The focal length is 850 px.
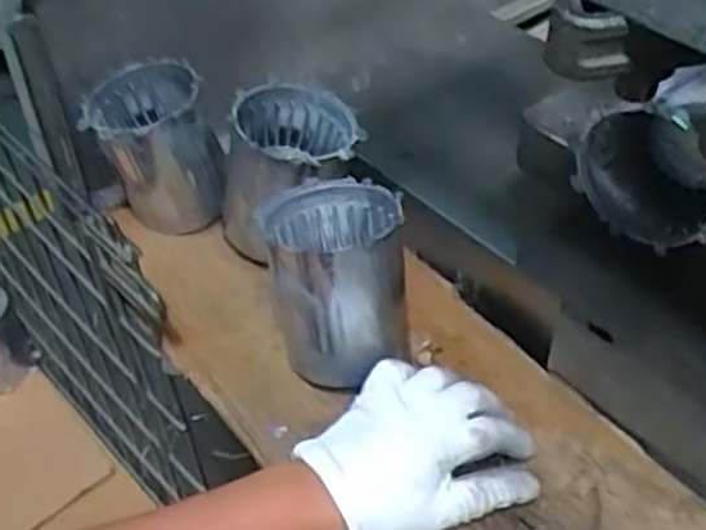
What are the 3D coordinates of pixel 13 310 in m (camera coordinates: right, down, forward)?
(-0.417, 0.056, 1.041)

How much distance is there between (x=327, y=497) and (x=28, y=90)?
0.401 metres

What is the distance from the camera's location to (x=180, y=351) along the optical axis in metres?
0.613

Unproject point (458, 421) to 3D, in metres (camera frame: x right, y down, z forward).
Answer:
(0.064, 0.094, 0.513)

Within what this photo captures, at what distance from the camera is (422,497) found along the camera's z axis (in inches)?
19.22

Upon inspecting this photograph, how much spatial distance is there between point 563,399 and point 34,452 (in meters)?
0.768

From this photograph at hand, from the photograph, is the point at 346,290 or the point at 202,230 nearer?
the point at 346,290

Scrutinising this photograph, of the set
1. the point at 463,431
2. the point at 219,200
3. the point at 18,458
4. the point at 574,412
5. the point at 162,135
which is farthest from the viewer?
the point at 18,458

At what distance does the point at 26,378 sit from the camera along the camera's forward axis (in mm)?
1084

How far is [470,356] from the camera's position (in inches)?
24.00

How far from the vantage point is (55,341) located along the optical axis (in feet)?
3.064

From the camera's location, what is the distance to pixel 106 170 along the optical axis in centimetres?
74.9

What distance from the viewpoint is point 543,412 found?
58.2 centimetres

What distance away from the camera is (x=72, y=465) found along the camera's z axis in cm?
110.4

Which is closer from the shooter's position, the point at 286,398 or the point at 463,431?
the point at 463,431

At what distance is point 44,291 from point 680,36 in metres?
0.679

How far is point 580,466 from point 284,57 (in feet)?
1.420

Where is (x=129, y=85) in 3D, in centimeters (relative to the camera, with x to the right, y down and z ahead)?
(-18.7, -15.0, 70.6)

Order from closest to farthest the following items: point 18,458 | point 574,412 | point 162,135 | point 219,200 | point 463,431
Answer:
point 463,431 → point 574,412 → point 162,135 → point 219,200 → point 18,458

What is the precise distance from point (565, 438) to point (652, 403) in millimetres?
62

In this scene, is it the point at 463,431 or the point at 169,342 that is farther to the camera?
the point at 169,342

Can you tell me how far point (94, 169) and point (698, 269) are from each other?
50.5 centimetres

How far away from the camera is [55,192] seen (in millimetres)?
628
